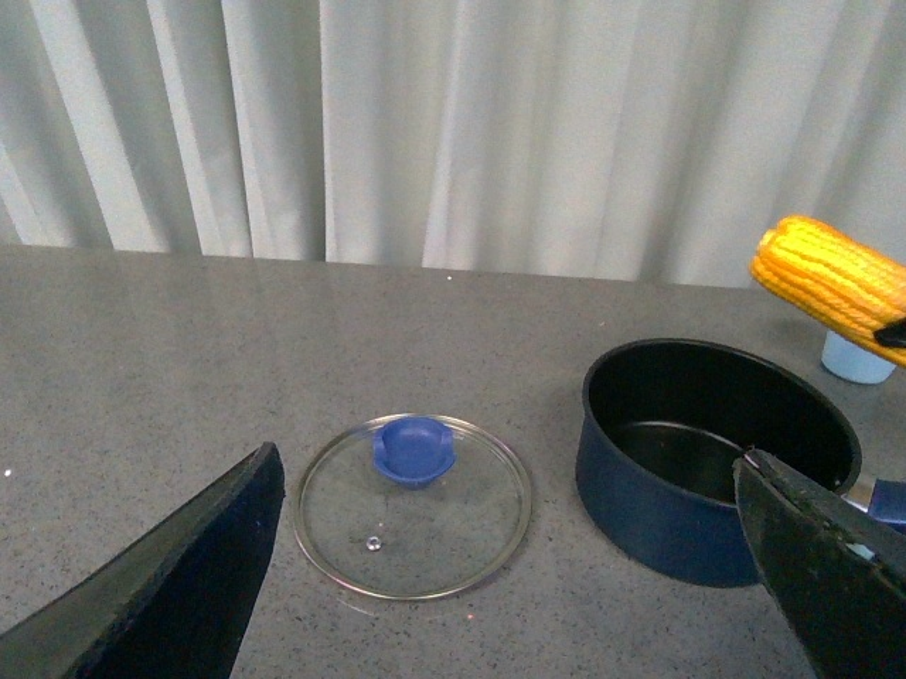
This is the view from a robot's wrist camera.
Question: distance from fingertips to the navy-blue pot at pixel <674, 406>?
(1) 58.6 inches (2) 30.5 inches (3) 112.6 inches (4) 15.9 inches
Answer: 4

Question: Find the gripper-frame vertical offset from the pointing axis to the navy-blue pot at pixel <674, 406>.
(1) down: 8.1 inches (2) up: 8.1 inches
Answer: 1

